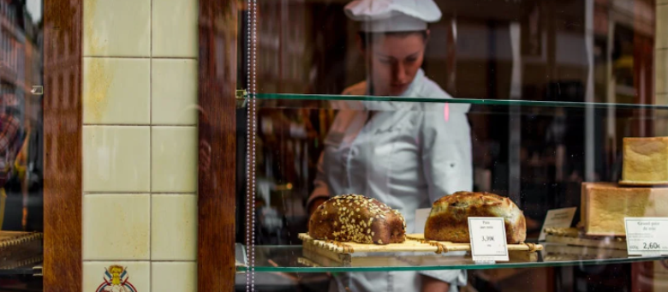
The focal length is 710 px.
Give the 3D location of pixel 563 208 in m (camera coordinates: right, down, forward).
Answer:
(0.61, 0.16, 1.87)

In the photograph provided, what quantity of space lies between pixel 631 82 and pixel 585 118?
0.51ft

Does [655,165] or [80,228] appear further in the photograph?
[655,165]

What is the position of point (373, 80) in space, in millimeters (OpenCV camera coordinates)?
(103, -171, 1836)

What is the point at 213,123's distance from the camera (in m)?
1.32

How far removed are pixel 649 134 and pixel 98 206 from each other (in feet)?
4.29

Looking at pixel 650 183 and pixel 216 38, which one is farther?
pixel 650 183

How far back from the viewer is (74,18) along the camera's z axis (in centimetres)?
133

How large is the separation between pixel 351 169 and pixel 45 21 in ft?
2.84

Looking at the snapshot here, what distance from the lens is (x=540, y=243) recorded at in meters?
1.74

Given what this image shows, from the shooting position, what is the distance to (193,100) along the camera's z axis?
1337 millimetres

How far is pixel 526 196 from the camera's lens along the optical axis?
1.86 metres

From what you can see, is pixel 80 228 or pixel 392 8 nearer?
pixel 80 228

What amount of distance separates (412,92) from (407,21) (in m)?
0.22

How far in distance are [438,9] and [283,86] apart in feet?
1.76

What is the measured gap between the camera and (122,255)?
1.35m

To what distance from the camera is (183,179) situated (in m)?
1.34

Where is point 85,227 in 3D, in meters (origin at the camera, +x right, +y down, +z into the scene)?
(-0.47, 0.15, 1.34)

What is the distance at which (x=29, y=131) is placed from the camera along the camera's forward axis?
4.56ft

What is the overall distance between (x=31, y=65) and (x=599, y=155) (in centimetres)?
140

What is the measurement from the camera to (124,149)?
135cm
